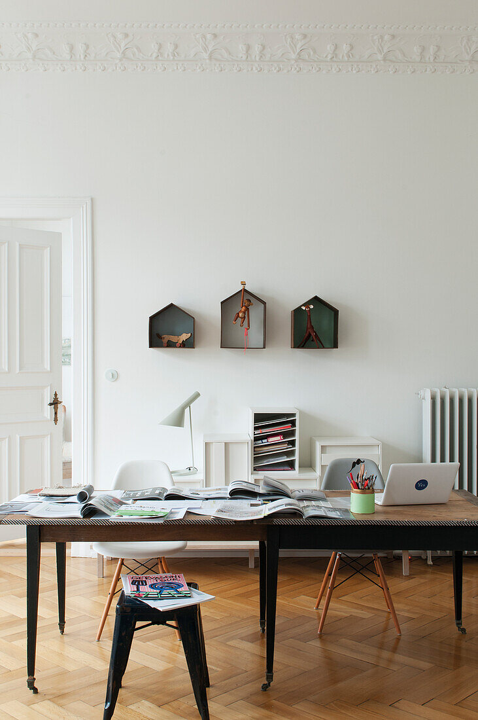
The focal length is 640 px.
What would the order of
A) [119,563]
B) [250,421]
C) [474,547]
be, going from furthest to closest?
[250,421]
[119,563]
[474,547]

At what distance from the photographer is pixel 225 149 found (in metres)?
4.73

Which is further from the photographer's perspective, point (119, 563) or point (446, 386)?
point (446, 386)

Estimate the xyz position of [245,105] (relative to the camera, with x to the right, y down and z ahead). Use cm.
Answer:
(5, -187, 473)

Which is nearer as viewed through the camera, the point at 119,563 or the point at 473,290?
the point at 119,563

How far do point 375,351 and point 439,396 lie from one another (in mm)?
559

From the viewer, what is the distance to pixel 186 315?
184 inches

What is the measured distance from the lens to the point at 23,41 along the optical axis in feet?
15.2

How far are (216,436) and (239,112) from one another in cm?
238

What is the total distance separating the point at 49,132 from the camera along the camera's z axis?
185 inches

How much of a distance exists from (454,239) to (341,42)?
1.66m

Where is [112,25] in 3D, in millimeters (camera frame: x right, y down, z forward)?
(-904, -2390, 4602)

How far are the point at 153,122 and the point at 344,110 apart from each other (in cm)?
141

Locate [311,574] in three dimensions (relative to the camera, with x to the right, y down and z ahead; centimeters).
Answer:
(49, 144, 431)

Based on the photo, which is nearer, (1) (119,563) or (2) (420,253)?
(1) (119,563)

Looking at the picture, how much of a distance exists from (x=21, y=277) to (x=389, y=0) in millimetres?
3231

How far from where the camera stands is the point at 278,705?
103 inches

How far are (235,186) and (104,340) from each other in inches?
58.6

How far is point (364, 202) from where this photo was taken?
4762mm

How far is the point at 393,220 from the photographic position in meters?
4.77

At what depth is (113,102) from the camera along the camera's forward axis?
4.71 m

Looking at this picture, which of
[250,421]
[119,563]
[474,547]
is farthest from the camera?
[250,421]

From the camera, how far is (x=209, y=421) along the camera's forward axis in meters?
4.73
